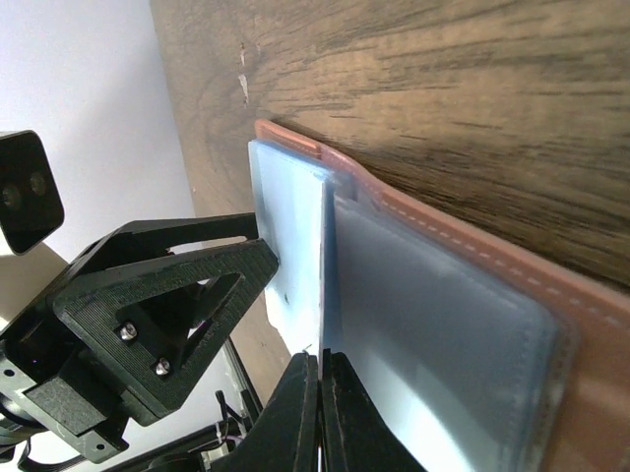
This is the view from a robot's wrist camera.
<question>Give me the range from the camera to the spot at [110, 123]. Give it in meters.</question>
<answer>about 0.519 m</answer>
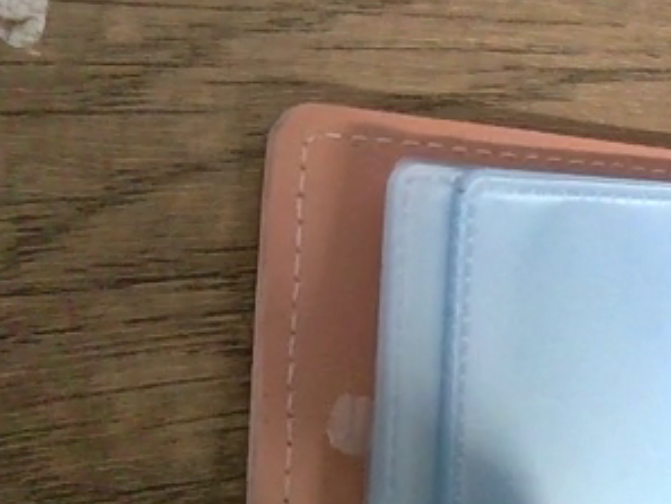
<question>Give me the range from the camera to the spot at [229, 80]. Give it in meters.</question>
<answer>about 0.098 m</answer>
